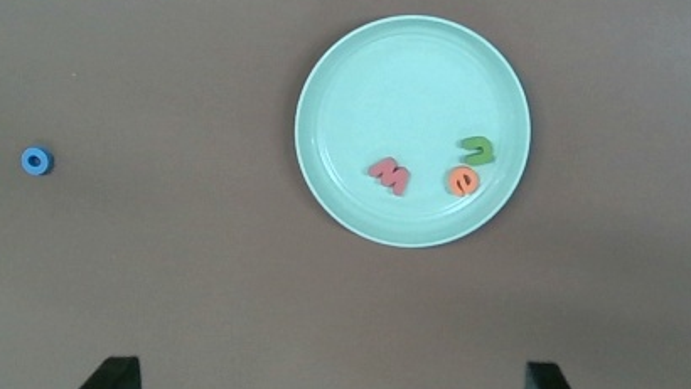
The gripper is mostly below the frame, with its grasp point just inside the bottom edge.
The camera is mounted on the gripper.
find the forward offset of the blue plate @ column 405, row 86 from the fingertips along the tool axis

41 cm.

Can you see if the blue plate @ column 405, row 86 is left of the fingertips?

No.

